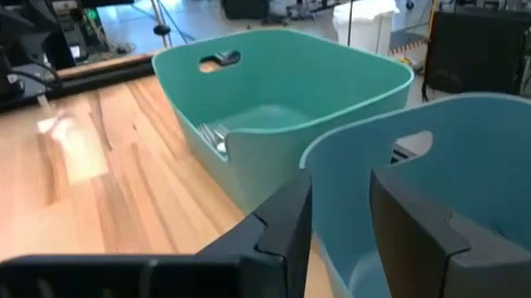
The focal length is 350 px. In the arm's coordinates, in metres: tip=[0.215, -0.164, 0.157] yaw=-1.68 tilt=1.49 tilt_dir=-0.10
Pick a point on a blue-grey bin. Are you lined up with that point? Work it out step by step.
Blue-grey bin: at (488, 141)
Going straight down, the gripper lands: below the image
Gap right in the image ≈ 0.123 m
Gap up in the image ≈ 0.152 m
Image right, in the arm's axes = (cos(yaw), sin(yaw)) = (cos(-1.68), sin(-1.68)) = (-0.109, -0.994)
Image up, in the arm's axes = (-sin(yaw), cos(yaw)) = (0.994, -0.109)
Move = gap right × image right + gap up × image up = 0.123 × (-0.109, -0.994) + 0.152 × (0.994, -0.109) = (0.138, -0.139) m
Goal = tip + move = (0.215, -0.164) + (0.138, -0.139) = (0.353, -0.303) m
Distance to move = √(0.138² + (-0.139)²) = 0.196 m
Lined up (within 0.02 m)? 0.196 ≥ 0.02, so no
